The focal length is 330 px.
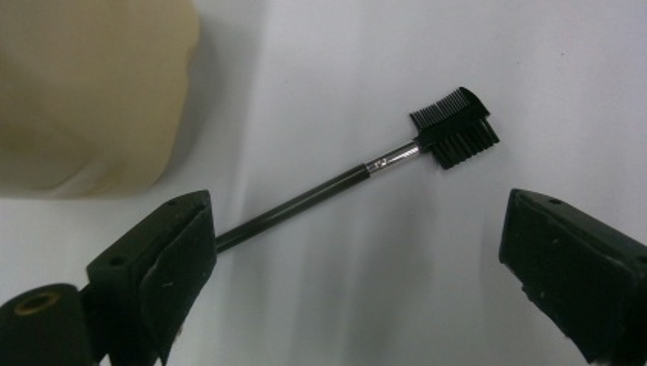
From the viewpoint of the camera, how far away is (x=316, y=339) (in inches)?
4.65

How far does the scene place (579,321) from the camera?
6.8 cm

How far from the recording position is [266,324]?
11.9 centimetres

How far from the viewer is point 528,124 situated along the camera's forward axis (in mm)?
124

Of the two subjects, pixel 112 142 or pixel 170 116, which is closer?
pixel 112 142

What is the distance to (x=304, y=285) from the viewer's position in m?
0.120

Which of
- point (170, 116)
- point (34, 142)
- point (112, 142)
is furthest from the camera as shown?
point (170, 116)

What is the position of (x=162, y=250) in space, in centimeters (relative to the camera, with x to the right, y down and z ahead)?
(-3.3, 1.4, 6.7)

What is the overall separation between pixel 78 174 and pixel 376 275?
95 mm

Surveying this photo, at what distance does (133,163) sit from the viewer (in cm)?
9.9

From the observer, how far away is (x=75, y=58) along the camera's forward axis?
68 mm

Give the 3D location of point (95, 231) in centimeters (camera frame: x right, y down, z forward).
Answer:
(-8.5, 1.8, 12.2)

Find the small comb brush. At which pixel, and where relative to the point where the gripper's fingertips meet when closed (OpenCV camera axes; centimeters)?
(382, 163), offset (1.2, -1.4, 1.0)

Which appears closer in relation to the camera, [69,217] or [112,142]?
[112,142]

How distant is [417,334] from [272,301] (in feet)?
0.175

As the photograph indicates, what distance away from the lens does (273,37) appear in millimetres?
128

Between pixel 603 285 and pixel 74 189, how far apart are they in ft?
0.405
